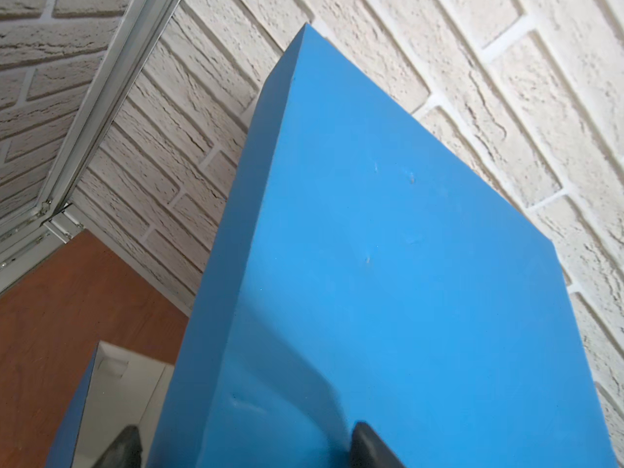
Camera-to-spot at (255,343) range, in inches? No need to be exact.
3 inches.
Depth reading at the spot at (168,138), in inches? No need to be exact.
18 inches.
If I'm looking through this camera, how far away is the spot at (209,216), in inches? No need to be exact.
20 inches.
